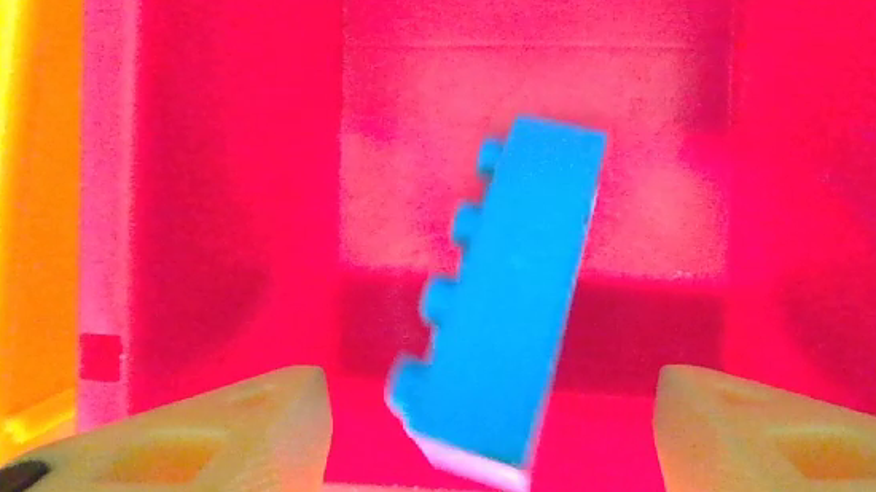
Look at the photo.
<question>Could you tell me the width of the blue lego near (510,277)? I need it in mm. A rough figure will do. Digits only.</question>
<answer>28</answer>
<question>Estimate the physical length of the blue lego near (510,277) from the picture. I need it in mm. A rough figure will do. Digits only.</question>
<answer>70</answer>
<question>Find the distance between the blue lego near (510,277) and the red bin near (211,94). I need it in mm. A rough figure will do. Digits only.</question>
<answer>62</answer>
